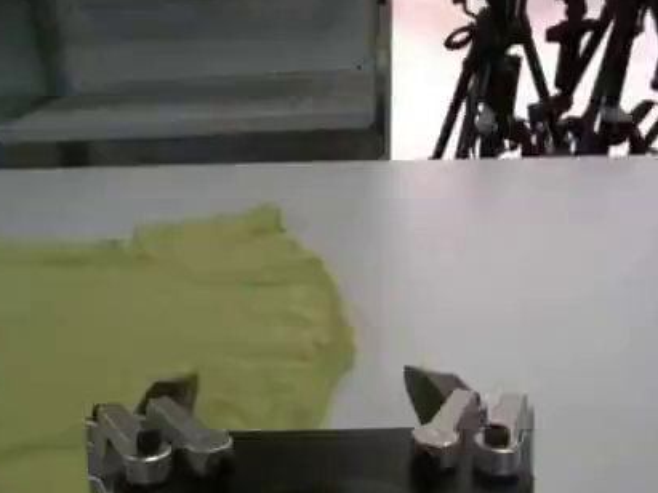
> between the surface at (7, 189) and the surface at (7, 34) which is further from camera
the surface at (7, 34)
> What's the depth to the surface at (188, 152)?
approx. 1535 mm
> Estimate the camera's range to the surface at (24, 146).
approx. 1353 mm
> Does the surface at (433, 255) fall at a range of less than 1000 mm from the camera? (Y/N)
Y
> What distance is the surface at (60, 344) from the camera at?
approx. 367 mm
